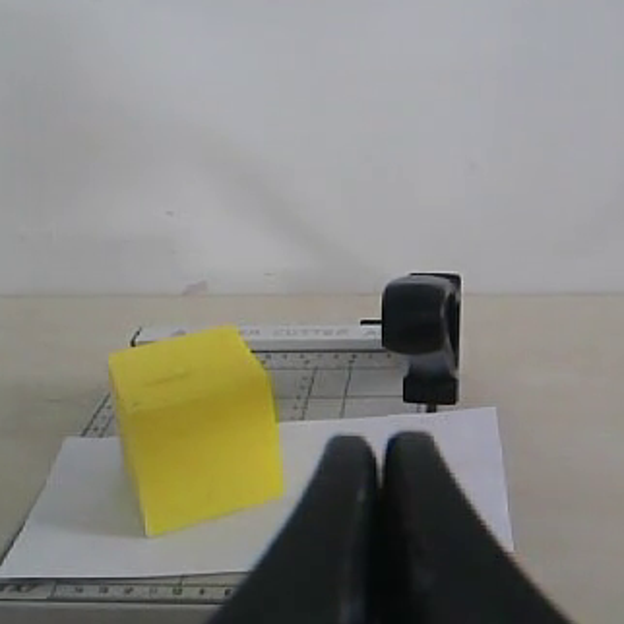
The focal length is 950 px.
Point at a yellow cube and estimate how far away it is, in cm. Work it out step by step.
Location: (196, 407)
Edges: (178, 338), (220, 513)
Size in pixels = √((220 - 178)² + (513 - 338)²) = 180 px
Real size ≈ 8.1 cm
Depth = focal length × real size / size in pixels = 950 × 8.1 / 180 = 42.8 cm
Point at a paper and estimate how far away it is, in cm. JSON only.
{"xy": [84, 530], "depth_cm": 41.5}
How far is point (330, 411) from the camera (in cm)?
49.5
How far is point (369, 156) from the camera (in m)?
0.665
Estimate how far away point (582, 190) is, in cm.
66.0
